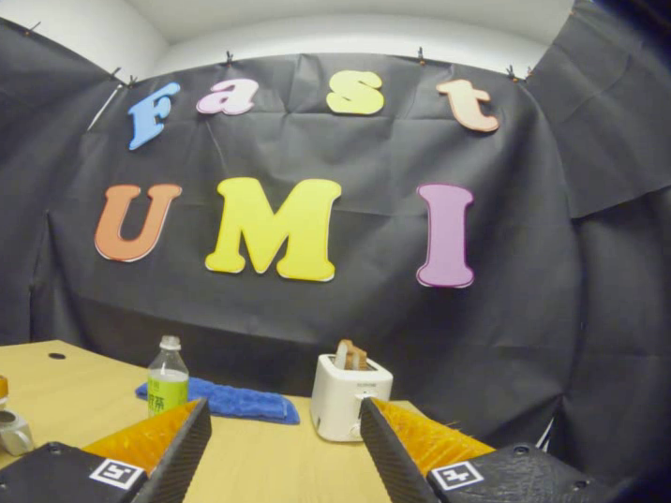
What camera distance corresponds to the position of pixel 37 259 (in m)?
0.78

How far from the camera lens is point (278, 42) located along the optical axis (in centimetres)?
112.6

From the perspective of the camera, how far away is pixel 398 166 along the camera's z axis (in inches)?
32.32

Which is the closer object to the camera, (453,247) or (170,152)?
(453,247)

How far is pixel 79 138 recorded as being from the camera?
37.63 inches

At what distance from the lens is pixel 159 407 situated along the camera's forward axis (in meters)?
0.31

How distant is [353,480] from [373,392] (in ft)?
0.59

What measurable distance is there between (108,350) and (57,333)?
1.110ft

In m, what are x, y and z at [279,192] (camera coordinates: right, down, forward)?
(-0.152, -0.188, 0.814)

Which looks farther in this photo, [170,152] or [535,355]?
[170,152]

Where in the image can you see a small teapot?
[7, 427]

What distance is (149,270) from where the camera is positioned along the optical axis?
0.77 meters

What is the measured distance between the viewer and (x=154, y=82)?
1.06 meters

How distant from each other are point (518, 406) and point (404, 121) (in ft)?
3.28

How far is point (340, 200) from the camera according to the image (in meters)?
0.80

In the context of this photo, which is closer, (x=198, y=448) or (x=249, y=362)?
(x=198, y=448)

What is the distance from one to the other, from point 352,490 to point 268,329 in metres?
0.49

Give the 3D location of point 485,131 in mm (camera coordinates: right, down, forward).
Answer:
(500, -441, 816)
